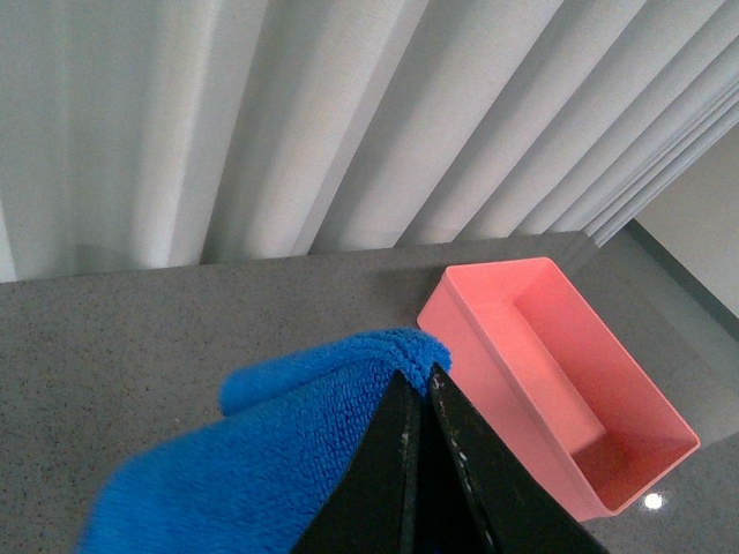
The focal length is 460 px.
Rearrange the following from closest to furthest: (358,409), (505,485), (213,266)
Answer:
(505,485) → (358,409) → (213,266)

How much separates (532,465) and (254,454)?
0.472 meters

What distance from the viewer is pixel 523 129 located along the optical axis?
66.3 centimetres

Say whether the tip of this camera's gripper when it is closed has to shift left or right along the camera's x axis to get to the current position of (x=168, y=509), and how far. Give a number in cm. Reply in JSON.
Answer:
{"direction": "left", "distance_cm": 6.5}

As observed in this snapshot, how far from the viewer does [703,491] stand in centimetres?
67.9

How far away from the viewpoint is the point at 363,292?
26.32 inches

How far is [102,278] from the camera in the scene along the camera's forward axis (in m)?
0.508

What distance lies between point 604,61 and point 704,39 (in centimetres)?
18.7

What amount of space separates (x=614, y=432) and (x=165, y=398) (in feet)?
2.017

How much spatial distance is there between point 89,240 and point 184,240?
0.347ft

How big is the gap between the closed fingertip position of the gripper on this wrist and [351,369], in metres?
0.018

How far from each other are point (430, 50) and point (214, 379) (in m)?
0.427

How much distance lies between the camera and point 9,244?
0.424 metres

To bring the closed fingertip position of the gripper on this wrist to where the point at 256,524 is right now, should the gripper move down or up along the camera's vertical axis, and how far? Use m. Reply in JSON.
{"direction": "down", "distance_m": 0.040}

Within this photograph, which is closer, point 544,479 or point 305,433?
point 305,433

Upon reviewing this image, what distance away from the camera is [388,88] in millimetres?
537

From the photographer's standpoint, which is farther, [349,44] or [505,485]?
[349,44]

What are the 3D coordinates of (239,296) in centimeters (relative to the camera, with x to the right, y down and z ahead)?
(-16.2, 1.4, 57.4)

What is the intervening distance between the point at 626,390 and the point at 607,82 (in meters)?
0.448

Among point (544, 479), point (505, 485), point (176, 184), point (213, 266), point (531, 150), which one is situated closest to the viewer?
point (505, 485)

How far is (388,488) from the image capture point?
0.064 meters

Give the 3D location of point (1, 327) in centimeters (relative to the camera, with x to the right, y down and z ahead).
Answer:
(-34.7, 4.0, 43.0)

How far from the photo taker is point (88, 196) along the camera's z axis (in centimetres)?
48.6

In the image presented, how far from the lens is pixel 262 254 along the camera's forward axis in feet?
2.092

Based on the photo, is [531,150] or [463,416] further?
[531,150]

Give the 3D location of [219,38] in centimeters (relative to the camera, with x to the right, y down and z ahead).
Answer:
(-11.8, -19.4, 36.0)

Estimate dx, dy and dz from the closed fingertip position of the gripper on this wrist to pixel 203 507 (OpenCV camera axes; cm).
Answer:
(-5.4, 3.9, 2.2)
